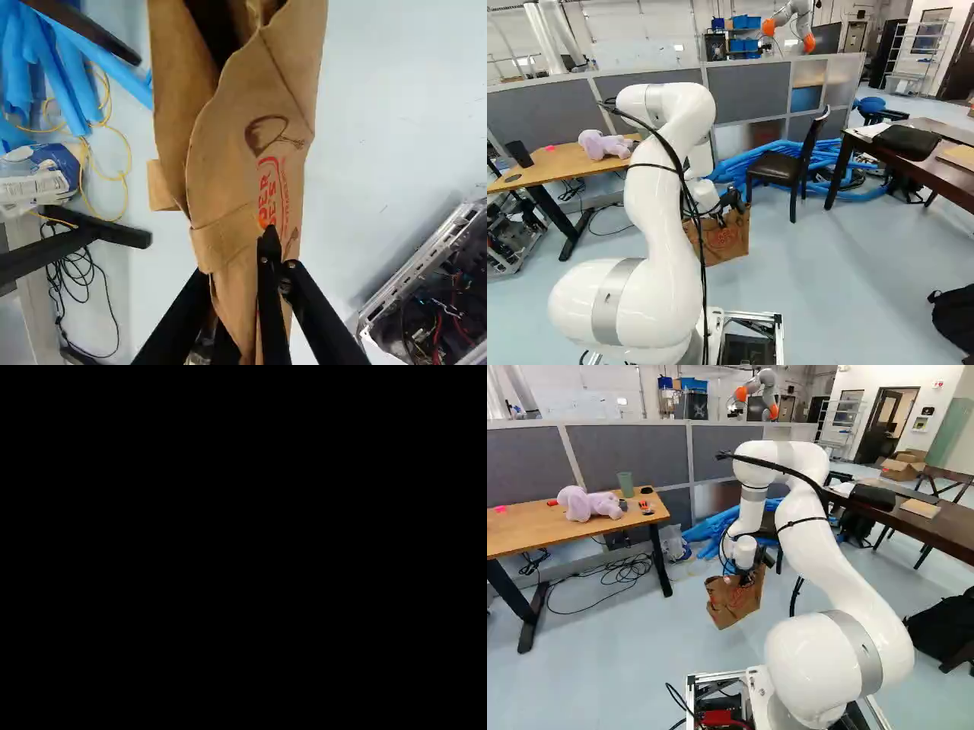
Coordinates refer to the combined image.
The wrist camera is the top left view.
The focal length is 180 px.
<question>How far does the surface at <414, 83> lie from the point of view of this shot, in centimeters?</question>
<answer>Approximately 48.2 cm.</answer>
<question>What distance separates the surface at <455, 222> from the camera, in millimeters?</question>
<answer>Approximately 458 mm.</answer>
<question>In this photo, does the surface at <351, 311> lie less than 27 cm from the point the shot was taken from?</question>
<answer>Nope.</answer>
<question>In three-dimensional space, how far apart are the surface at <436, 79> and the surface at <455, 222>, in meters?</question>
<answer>Approximately 0.385 m.</answer>
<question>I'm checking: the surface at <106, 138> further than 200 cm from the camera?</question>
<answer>Nope.</answer>
